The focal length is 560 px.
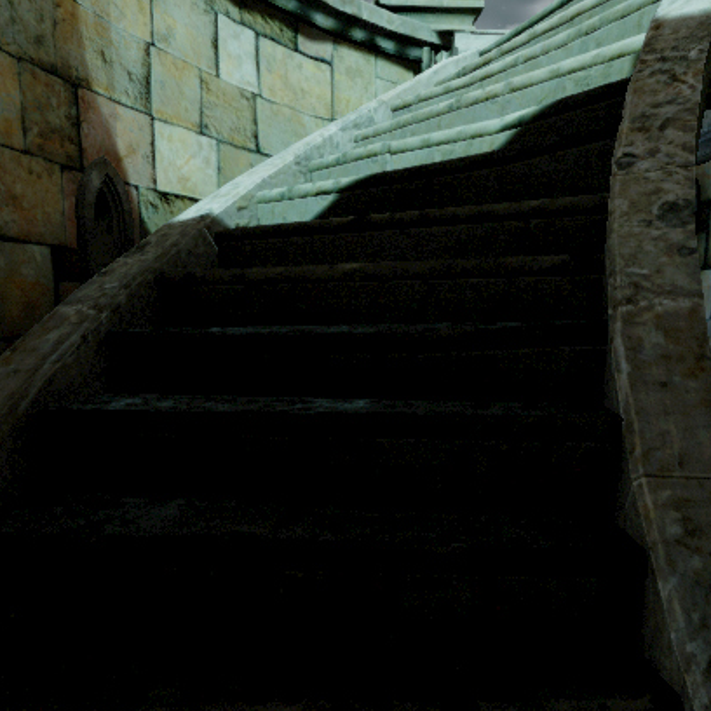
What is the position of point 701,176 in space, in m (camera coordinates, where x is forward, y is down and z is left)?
(6.63, -1.97, -3.86)

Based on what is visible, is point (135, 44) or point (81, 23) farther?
point (135, 44)

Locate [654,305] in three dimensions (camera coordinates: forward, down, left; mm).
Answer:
(1844, -149, -946)

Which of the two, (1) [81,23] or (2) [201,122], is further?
(2) [201,122]

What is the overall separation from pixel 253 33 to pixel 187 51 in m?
0.68

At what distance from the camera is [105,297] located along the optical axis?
97.0 inches

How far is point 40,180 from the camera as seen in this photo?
263cm

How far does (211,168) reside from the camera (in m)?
3.72

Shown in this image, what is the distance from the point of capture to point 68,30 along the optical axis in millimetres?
2799

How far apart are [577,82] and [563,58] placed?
17.7 inches

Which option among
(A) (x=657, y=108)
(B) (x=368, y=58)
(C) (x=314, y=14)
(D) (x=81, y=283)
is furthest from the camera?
(B) (x=368, y=58)

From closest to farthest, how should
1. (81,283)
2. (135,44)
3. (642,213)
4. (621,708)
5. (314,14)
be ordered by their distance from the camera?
(621,708) < (642,213) < (81,283) < (135,44) < (314,14)

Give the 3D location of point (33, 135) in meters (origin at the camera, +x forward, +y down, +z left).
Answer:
(2.60, -1.01, 1.50)

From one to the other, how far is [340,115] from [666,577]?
13.6 ft

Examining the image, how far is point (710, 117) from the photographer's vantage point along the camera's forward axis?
6.28m

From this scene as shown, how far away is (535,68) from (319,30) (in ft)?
5.94

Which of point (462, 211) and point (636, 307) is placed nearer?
point (636, 307)

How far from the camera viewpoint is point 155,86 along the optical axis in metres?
3.32

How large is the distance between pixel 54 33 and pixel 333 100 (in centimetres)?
229

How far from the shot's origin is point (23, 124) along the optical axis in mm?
2545

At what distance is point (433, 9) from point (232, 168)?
2.41 meters

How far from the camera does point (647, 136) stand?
7.40ft

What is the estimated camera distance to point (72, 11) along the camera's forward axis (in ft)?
9.25
